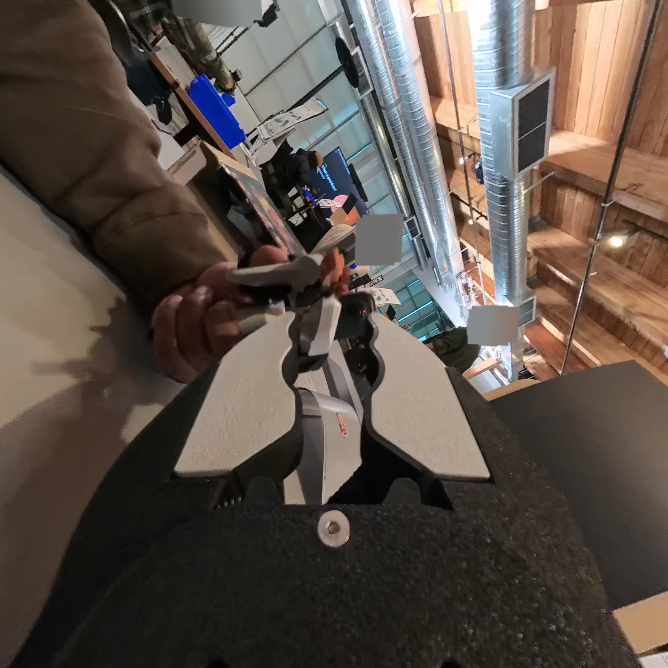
> 1.6 ft — is pixel (154, 138) closer than that to the camera?
yes
> Give the depth of pixel (437, 160) relative to the camera. A rough figure will do.
about 15 ft
> How far away does pixel (539, 180) sit from the point where this was shot? A rough figure will do.
about 10 ft
> Looking at this photo, is pixel (635, 273) farther from the camera than pixel (503, 293)?
no
> Relative to the camera, is pixel (607, 295) nearer than pixel (219, 639)?
no
